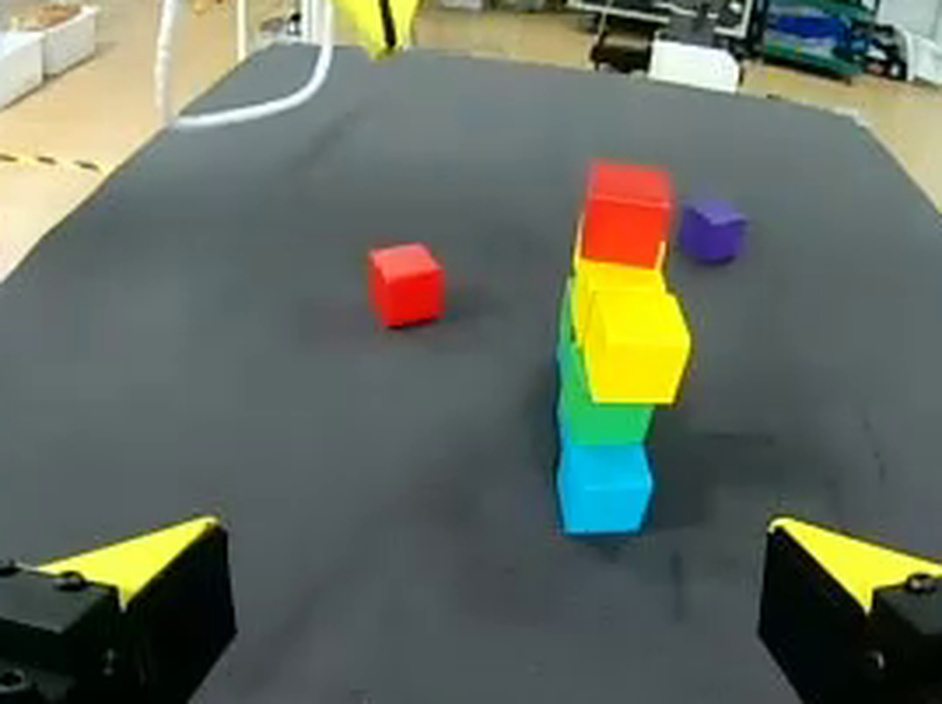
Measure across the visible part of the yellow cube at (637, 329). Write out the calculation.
Real size ≈ 4.1 cm
Opposite edges: (637, 288), (637, 401)
Size in the image = 401 - 288 = 113 px
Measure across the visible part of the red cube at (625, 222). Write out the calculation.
Real size ≈ 3.7 cm
Opposite edges: (620, 260), (634, 167)
Size in the image = √((634 - 620)² + (260 - 167)²) = 94 px
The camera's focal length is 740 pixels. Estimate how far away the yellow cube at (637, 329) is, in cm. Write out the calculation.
Depth = focal length · real size / size in the image = 740 · 4.1 / 113 = 26.8 cm
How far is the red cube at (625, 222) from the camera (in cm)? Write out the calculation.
Depth = focal length · real size / size in the image = 740 · 3.7 / 94 = 29.1 cm
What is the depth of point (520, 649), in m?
0.24
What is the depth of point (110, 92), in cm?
257.1
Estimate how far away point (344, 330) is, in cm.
37.6
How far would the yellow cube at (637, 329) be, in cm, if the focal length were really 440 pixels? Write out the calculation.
Depth = focal length · real size / size in the image = 440 · 4.1 / 113 = 16.0 cm
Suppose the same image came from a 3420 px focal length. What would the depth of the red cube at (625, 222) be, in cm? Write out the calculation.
Depth = focal length · real size / size in the image = 3420 · 3.7 / 94 = 134.6 cm
